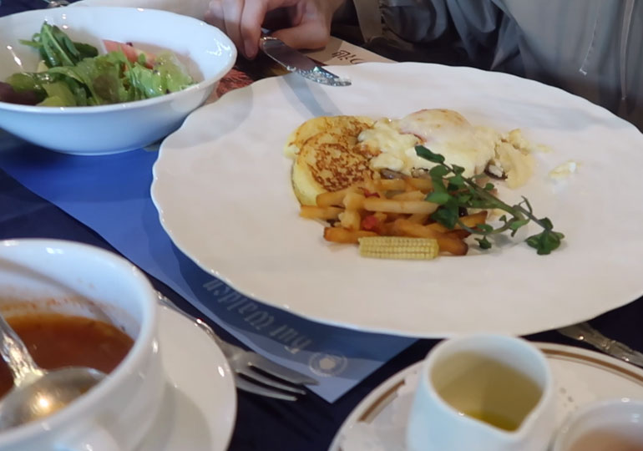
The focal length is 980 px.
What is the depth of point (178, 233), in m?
0.502
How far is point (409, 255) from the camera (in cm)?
50.5
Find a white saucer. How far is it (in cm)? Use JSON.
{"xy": [191, 391], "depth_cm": 40.5}
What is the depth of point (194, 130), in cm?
59.2
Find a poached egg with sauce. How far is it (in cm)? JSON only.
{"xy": [448, 145], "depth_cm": 59.2}
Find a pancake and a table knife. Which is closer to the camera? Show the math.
Pancake: pixel (328, 155), depth ≈ 58.8 cm
Table knife: pixel (299, 63), depth ≈ 66.6 cm
Compare the depths: 58.8 < 66.6
Answer: pancake
